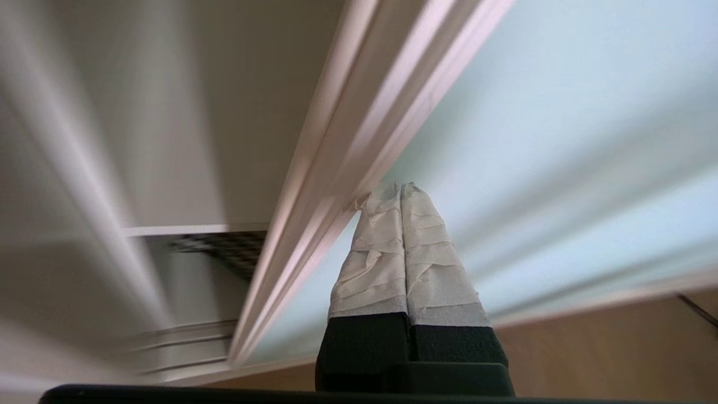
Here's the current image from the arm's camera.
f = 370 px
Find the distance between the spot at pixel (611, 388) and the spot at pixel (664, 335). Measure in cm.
About 39.3 centimetres, straight-line.
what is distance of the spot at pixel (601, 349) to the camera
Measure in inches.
46.2 inches.
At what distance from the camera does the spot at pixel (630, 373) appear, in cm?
The depth is 117.3 centimetres.
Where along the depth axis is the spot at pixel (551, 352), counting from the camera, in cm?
The spot at pixel (551, 352) sits about 109.6 centimetres away.
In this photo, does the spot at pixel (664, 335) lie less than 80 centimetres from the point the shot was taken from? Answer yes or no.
No.
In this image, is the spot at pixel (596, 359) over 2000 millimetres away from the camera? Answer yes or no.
No.
